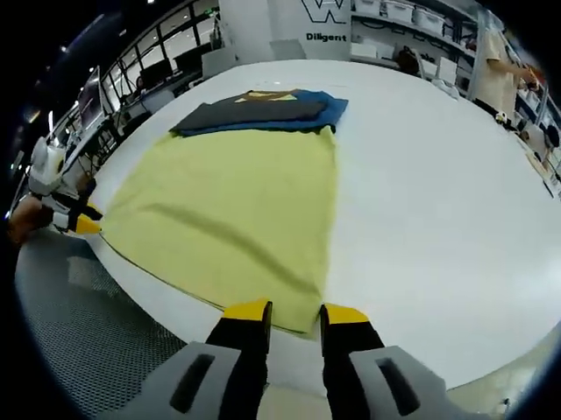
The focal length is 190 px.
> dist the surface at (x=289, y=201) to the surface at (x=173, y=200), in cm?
14.2 centimeters
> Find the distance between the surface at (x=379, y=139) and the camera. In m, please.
0.221 meters
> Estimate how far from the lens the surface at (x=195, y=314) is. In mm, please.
119 millimeters
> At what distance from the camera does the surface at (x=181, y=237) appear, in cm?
16.0 centimeters
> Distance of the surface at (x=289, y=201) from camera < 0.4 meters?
Yes
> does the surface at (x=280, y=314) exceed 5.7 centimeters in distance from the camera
Yes
